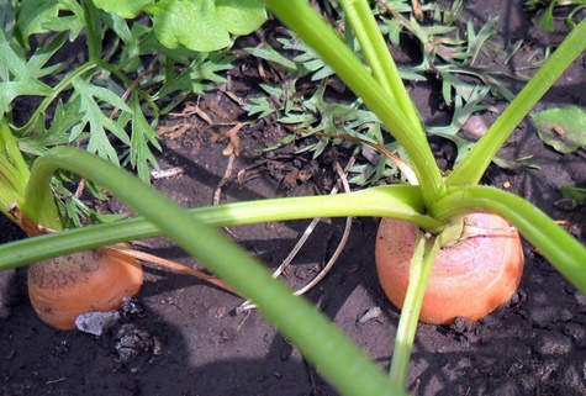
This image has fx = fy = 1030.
A ruler laid along the small stone seen at (96, 322) would read about 1.5 centimeters.
The distance from the camera to the green leaf seen at (142, 141) is 34.6 centimeters.
Along the camera's viewing axis, the small stone seen at (96, 322) is 34.6 centimeters out.
